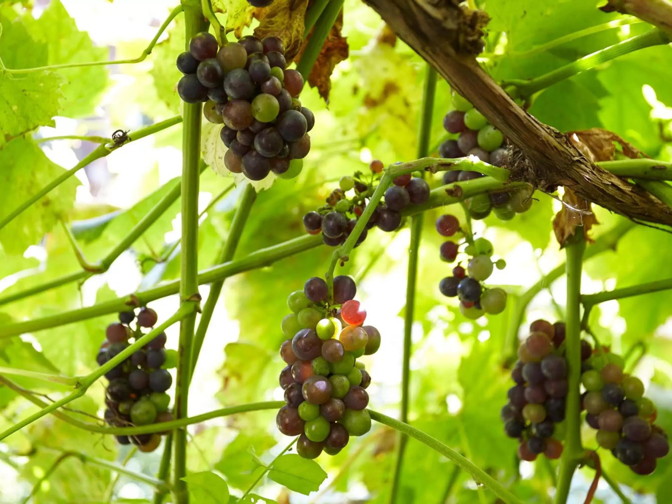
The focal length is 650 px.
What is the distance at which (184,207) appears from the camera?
563 millimetres

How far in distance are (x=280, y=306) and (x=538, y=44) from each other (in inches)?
20.1

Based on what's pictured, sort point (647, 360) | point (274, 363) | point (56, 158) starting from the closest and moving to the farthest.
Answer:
point (56, 158) → point (274, 363) → point (647, 360)

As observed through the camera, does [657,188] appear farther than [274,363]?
No

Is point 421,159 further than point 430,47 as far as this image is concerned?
Yes

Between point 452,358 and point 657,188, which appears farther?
point 452,358

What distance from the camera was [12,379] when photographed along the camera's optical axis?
82cm

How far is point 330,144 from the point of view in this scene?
1.02 meters

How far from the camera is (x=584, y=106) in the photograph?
2.55ft

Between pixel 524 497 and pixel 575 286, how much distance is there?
1.57ft

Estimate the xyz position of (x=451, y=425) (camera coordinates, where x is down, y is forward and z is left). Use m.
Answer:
(0.26, 1.00, -0.18)

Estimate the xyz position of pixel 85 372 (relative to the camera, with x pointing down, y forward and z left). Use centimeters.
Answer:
(20, 109, 42)

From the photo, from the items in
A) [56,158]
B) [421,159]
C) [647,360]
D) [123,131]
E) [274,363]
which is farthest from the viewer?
[647,360]

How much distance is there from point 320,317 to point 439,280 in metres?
0.70

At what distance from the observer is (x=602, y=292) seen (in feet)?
2.28

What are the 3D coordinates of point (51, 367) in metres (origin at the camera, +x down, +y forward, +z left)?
(0.14, 0.80, 0.35)

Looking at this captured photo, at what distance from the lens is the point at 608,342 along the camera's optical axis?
113 centimetres

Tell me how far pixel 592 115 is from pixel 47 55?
0.65 m

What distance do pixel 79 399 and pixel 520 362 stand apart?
0.59 metres

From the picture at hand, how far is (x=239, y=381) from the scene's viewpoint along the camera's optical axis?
1.03 m

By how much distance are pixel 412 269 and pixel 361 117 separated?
24cm

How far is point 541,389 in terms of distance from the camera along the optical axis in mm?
689

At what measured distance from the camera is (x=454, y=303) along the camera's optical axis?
1.13 metres
